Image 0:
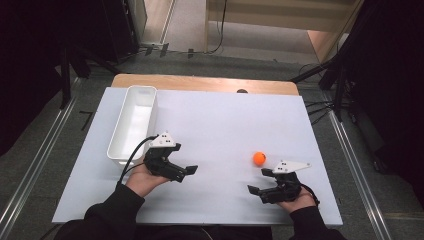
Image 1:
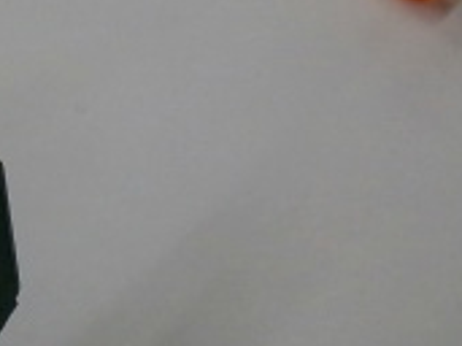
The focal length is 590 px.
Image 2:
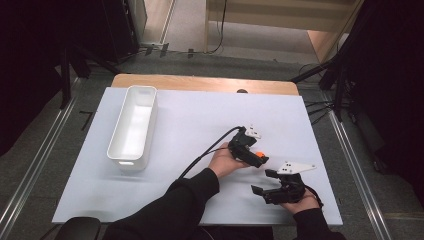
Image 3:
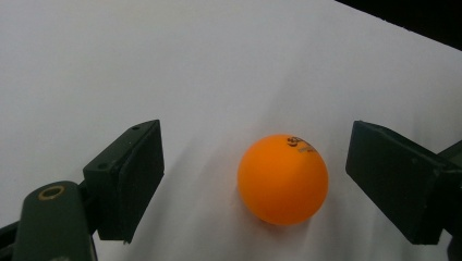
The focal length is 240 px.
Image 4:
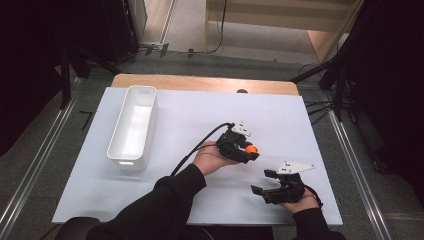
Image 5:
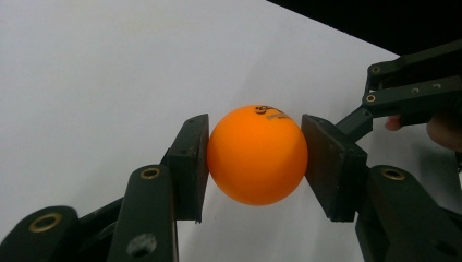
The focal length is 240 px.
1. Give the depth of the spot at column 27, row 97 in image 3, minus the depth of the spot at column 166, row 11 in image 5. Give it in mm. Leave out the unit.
-124
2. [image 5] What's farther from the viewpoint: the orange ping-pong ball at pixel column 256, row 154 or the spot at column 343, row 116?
spot at column 343, row 116
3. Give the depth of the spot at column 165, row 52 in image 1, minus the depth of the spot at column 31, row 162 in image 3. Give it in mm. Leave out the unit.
123
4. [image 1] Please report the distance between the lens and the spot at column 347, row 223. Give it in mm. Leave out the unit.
205
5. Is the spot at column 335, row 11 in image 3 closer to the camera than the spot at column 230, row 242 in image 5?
no
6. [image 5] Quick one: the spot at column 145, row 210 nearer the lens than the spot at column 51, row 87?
yes
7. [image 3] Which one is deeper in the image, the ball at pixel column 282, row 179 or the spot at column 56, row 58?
spot at column 56, row 58
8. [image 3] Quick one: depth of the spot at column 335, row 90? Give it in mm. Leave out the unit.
171
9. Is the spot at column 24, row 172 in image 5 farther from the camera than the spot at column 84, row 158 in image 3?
yes
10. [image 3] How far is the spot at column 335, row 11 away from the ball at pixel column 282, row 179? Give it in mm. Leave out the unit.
210
